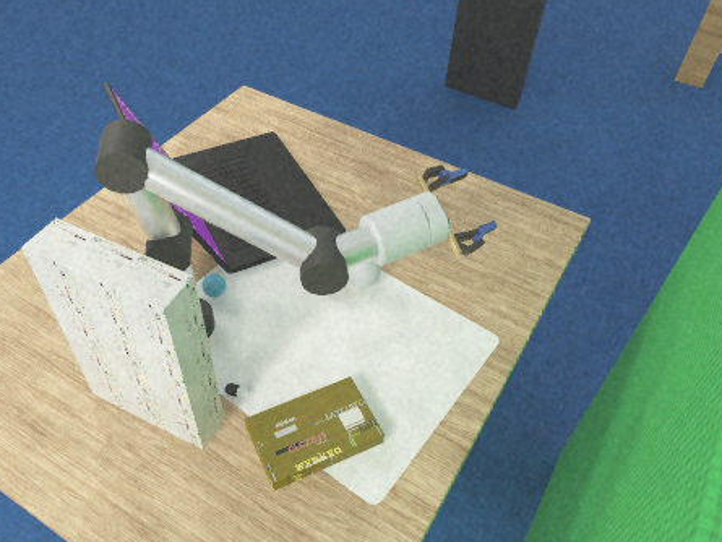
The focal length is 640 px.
<question>depth from camera for the box near (130,328)</question>
<answer>28.6 inches</answer>
<question>Depth-wise, which is further back, point (107,210) or point (283,466)?</question>
<answer>Point (107,210)</answer>
<question>Compared to point (189,247), how much farther from the lens is point (224,148)?</question>
<answer>18.0 inches</answer>
<question>how far past point (294,403) is point (524,330), depth-wise</question>
<answer>5.8 inches</answer>
<question>Let me know the depth of point (52,333).</question>
<answer>39.7 inches</answer>
